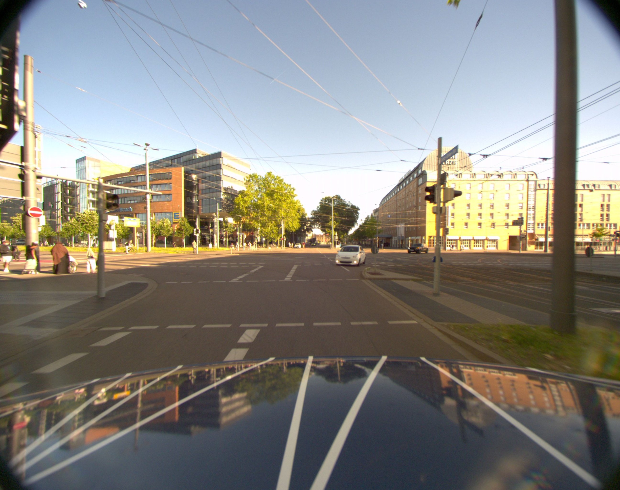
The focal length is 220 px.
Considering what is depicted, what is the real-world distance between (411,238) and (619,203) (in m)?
56.0

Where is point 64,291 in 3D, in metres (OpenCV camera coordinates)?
(-8.87, 1.58, 7.84)

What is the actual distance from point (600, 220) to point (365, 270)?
9389 cm

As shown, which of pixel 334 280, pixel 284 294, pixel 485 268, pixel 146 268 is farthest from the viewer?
pixel 146 268

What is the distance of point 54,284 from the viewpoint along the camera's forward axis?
9.12m

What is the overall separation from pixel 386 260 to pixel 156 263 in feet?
65.3

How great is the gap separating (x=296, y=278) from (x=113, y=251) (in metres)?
32.5

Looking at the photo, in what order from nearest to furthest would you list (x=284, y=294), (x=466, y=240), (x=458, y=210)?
(x=284, y=294), (x=458, y=210), (x=466, y=240)

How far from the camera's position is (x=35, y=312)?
17.9ft

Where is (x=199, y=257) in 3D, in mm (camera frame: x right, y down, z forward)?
(-11869, 1059, 23188)

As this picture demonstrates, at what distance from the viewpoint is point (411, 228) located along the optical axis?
7391 cm

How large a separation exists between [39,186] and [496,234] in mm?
83918

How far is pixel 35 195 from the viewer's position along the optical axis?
11.8m

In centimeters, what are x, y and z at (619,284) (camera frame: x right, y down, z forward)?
(1266, 151, 895)

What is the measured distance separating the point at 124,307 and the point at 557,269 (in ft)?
31.9

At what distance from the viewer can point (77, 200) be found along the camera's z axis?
257 feet

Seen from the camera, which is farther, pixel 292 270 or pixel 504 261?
pixel 504 261

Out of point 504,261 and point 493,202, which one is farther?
point 493,202

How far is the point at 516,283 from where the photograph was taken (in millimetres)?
9069

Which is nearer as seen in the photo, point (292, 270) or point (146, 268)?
point (292, 270)

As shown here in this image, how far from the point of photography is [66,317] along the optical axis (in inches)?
203

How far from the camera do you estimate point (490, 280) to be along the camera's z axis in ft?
31.5

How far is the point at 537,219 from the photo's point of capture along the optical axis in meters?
62.0
